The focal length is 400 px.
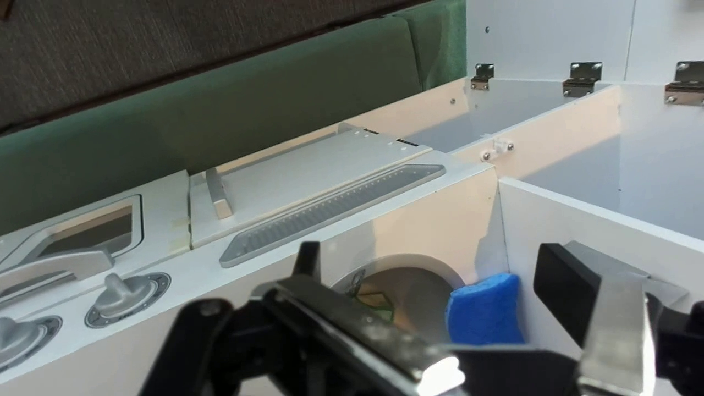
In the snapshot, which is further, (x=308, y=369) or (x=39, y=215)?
(x=39, y=215)

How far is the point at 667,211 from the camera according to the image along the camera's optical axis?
0.467 m

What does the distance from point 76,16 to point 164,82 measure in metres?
0.205

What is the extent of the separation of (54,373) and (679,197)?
589 mm

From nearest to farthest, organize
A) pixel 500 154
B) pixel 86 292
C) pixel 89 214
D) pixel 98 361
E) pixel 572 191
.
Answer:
pixel 98 361
pixel 86 292
pixel 500 154
pixel 572 191
pixel 89 214

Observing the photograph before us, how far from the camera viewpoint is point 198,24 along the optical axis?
0.943 m

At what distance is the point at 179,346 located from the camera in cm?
8.5

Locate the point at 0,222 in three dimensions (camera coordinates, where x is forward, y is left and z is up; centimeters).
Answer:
(56.4, 49.3, -3.1)

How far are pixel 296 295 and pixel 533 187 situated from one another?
238 mm

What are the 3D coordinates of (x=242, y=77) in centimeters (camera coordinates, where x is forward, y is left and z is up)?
(62.2, 17.1, 18.9)

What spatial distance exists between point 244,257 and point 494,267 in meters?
0.208

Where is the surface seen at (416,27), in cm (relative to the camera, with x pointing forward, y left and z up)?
(70.4, -10.9, 30.1)

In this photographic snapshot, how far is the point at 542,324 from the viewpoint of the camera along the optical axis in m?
0.336

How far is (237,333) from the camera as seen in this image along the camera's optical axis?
10.1 cm

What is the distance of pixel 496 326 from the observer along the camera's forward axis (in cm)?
33.3

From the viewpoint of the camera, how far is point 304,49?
0.649m

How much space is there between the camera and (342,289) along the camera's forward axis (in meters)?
0.290

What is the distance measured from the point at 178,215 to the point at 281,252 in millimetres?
187

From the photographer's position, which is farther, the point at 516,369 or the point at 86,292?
the point at 86,292

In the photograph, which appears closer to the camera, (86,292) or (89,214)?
(86,292)

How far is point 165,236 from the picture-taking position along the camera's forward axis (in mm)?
369

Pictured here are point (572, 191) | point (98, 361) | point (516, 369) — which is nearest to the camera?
point (516, 369)

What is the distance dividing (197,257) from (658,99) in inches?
19.39
